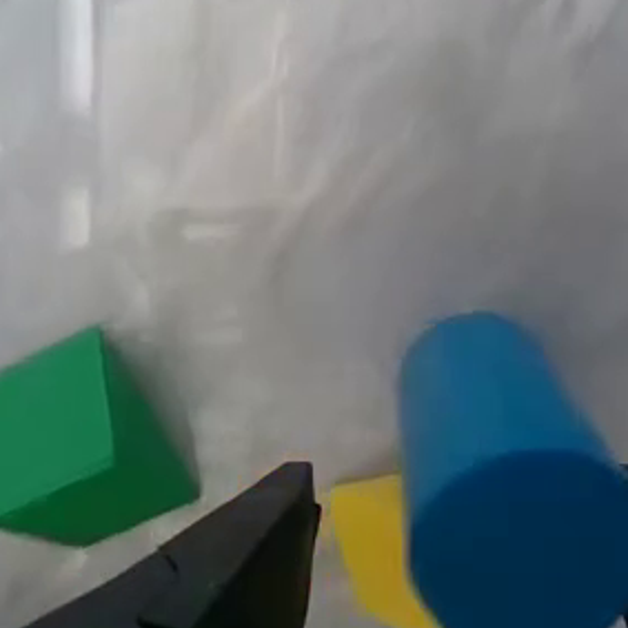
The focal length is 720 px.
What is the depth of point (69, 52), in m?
0.12
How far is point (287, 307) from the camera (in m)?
0.14
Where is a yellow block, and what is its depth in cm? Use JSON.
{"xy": [371, 553], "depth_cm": 14.3}
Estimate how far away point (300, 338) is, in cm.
13.8
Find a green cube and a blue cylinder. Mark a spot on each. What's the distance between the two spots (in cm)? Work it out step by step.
Green cube: pixel (74, 438), depth ≈ 12.3 cm
Blue cylinder: pixel (511, 491), depth ≈ 8.2 cm
Gap in the image plane ≈ 6.7 cm
Depth gap = 12.3 − 8.2 = 4.1 cm
Distance = √(gap in the image plane² + depth gap²) = √(6.7² + 4.1²) = 7.9 cm
